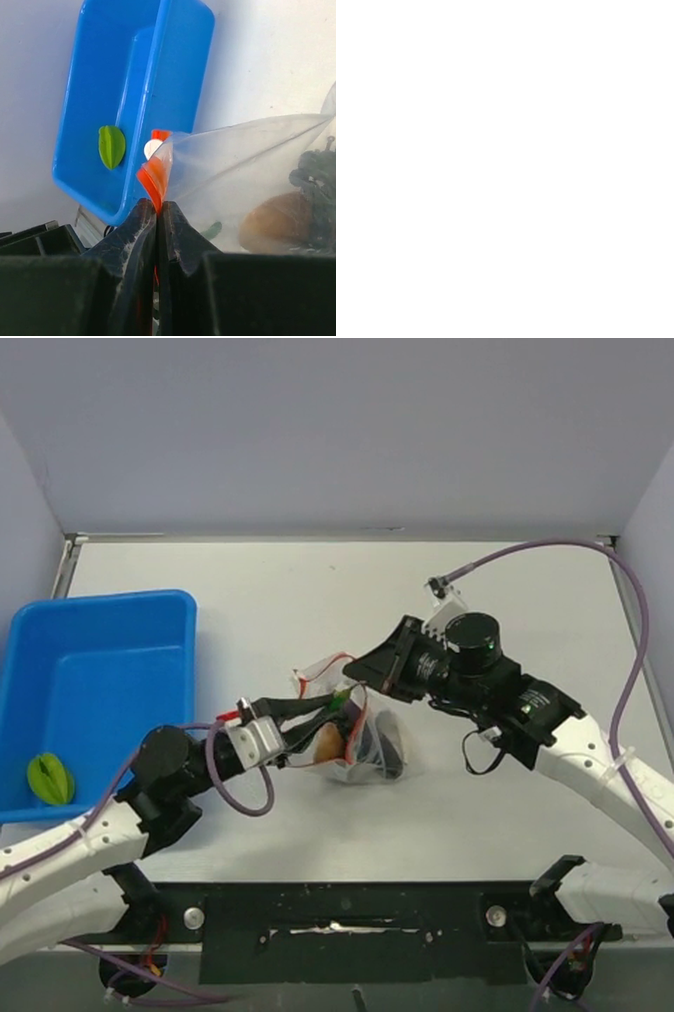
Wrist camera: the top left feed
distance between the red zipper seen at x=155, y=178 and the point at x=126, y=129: 53.4 cm
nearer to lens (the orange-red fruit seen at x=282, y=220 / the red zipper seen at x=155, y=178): the red zipper
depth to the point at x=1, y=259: 3.4 cm
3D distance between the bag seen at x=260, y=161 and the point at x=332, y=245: 12.4 cm
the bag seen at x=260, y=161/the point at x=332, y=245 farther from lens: the bag seen at x=260, y=161
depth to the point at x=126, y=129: 65.8 cm
